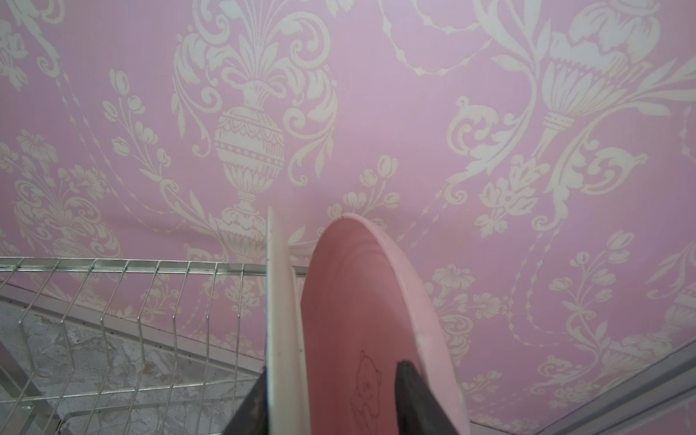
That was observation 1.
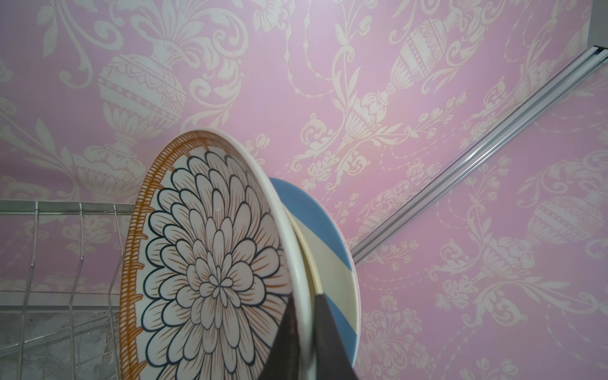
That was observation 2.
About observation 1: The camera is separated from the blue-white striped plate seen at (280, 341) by 85 millimetres.
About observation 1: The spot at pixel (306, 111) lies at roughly 287 millimetres from the camera.
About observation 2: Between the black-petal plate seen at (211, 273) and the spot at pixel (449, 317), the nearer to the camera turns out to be the black-petal plate seen at (211, 273).
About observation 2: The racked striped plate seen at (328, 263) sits 171 millimetres from the camera.
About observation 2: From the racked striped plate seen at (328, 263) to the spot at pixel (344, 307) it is 31 millimetres.
